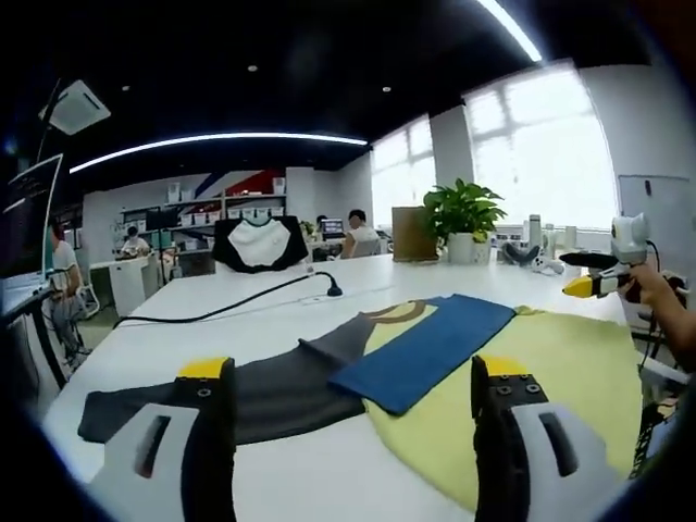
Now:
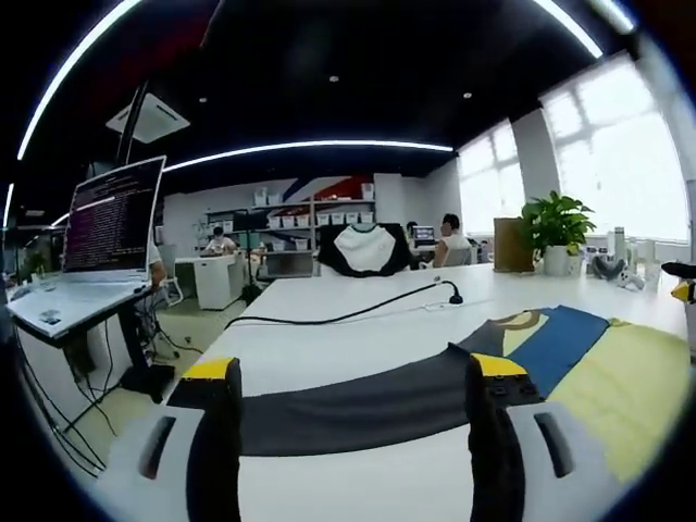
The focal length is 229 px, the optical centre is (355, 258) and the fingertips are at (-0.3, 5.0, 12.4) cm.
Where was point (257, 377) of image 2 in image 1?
[119, 376]
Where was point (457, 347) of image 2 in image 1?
[307, 344]
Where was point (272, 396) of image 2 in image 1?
[125, 391]
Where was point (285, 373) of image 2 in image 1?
[143, 369]
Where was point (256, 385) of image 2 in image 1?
[117, 382]
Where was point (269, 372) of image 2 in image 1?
[131, 369]
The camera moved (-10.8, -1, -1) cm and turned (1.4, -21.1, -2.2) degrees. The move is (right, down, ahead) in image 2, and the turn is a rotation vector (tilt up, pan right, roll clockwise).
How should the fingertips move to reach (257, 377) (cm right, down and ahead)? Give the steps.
Match in image 1: (119, 376)
Lens distortion: too large to triangulate
Depth ≈ 24.5 cm
Right of the camera ≈ -12.7 cm
Down from the camera ≈ 15.4 cm
Offset = (right, down, depth) − fingertips = (-12.7, 15.4, 24.5) − (-0.3, 5.0, 12.4) = (-12.4, 10.4, 12.1) cm
Would the fingertips close on that exact spot? no
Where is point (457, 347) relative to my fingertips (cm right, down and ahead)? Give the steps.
Match in image 1: (307, 344)
Lens distortion: too large to triangulate
Depth ≈ 28.6 cm
Right of the camera ≈ 14.5 cm
Down from the camera ≈ 12.7 cm
Offset = (right, down, depth) − fingertips = (14.5, 12.7, 28.6) − (-0.3, 5.0, 12.4) = (14.8, 7.7, 16.2) cm
Would the fingertips close on that exact spot? no
